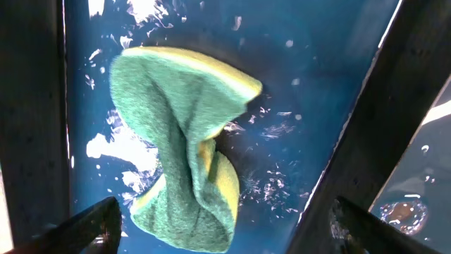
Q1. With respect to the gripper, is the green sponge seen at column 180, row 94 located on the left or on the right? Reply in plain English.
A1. With respect to the fingers, the green sponge seen at column 180, row 94 is located on the left.

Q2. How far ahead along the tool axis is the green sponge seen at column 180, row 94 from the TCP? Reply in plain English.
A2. Only counting the approach direction, the green sponge seen at column 180, row 94 is forward of the fingertip plane by 0.024 metres.

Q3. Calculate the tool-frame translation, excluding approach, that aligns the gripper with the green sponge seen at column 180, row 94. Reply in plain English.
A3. In the tool frame, pointing the fingers straight at the green sponge seen at column 180, row 94 calls for a shift of 0.018 metres left and 0.042 metres up.

